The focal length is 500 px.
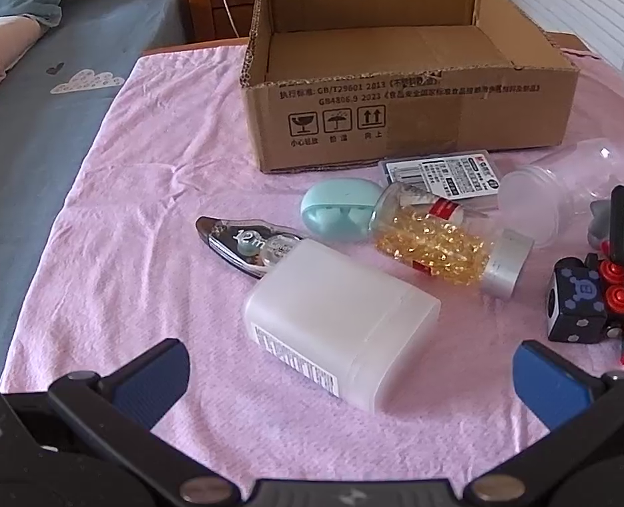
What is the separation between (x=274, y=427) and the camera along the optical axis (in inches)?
9.43

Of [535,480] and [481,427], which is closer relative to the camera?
[535,480]

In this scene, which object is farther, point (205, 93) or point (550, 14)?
point (550, 14)

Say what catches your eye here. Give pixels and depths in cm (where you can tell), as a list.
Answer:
- white plastic case [338,332]: 23.0 cm
- clear cup [565,185]
- card [442,175]: 34.5 cm
- correction tape [245,245]: 31.3 cm
- mint earbud case [338,212]: 31.6 cm
- pink cloth [145,192]: 37.0 cm

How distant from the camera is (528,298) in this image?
10.99 inches

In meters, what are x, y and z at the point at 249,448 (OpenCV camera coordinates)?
(-0.032, 0.097, 0.234)

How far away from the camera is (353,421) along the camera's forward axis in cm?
24.0

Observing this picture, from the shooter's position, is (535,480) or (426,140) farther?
(426,140)

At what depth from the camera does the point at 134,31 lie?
0.812m

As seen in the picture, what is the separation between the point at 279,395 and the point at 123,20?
87.5 cm

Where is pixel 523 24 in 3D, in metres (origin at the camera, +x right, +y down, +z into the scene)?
(0.193, -0.211, 0.394)

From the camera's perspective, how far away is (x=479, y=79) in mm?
320

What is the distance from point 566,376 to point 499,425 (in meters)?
0.143

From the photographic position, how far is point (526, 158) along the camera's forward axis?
1.208 ft

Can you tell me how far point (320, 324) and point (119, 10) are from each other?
943 mm

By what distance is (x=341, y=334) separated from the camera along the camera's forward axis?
0.229m

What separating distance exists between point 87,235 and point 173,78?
9.08 inches

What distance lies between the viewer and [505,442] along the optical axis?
0.729 feet
